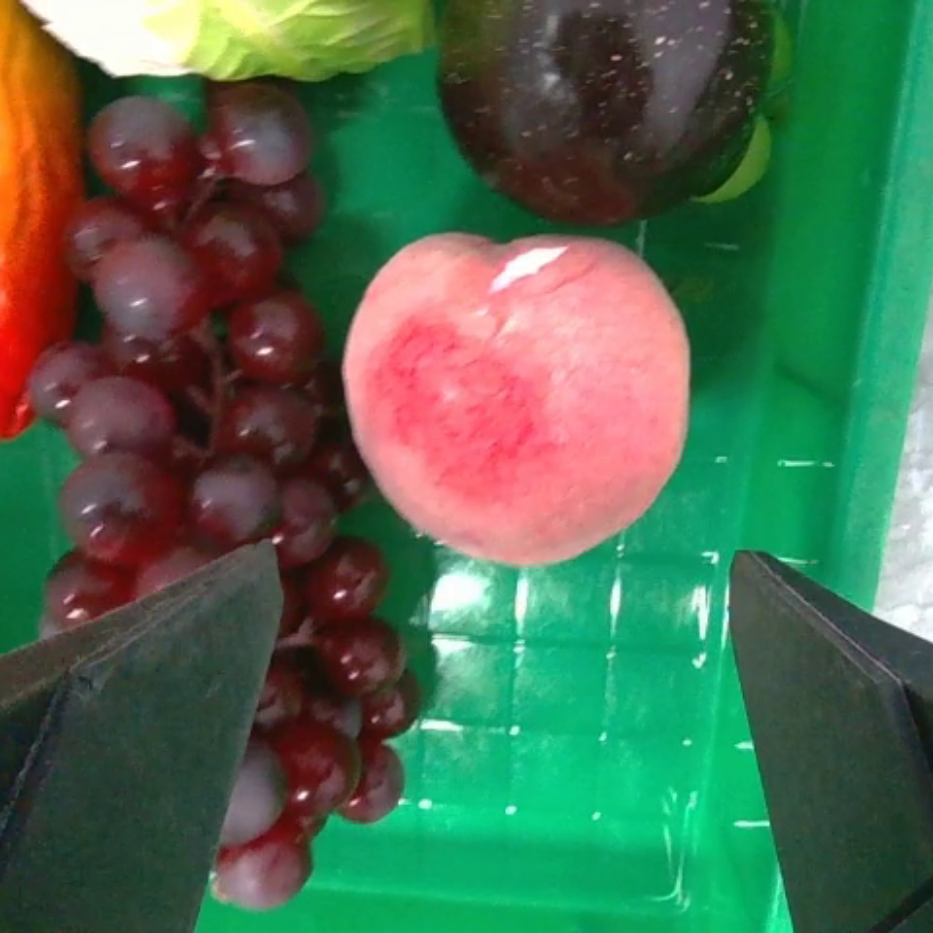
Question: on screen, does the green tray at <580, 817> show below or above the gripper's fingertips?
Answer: Below.

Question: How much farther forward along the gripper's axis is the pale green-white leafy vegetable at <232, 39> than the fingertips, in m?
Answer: 0.077 m.

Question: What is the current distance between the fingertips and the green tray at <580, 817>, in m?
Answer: 0.135 m.

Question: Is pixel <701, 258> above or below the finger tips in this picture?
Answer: Above.

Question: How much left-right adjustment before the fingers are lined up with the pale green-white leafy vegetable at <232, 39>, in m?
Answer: 0.051 m left.

